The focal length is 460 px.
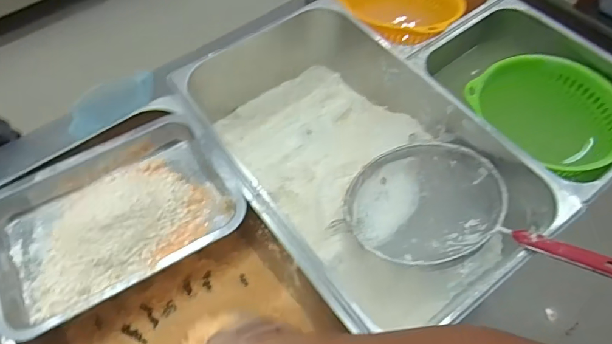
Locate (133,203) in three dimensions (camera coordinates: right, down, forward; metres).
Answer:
(-0.226, 0.042, 0.595)

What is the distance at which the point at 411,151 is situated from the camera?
2.422 feet

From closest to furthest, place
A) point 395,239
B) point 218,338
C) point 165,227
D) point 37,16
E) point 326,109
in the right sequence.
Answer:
point 218,338 < point 165,227 < point 395,239 < point 326,109 < point 37,16

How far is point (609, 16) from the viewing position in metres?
1.919

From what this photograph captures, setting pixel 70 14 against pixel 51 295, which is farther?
pixel 70 14

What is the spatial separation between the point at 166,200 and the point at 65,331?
0.772 ft

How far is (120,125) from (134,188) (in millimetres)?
110

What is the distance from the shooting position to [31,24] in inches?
84.61

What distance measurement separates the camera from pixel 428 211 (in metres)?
0.701

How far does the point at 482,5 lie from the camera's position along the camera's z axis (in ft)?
2.515

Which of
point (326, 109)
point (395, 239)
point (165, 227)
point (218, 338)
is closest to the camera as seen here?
point (218, 338)

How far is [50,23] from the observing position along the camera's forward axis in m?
2.188

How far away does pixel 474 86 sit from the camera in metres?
0.721

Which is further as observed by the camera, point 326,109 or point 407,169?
point 326,109

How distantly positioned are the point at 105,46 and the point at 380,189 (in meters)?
1.890

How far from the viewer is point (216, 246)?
69.6cm

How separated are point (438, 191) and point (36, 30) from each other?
2222mm

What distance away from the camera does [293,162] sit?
778 millimetres

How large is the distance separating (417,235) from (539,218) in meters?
0.161

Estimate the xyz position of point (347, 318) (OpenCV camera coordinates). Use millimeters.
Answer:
(46, 163, 513)

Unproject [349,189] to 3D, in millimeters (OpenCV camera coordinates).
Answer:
(66, 27, 706)

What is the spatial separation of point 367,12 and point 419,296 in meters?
0.544
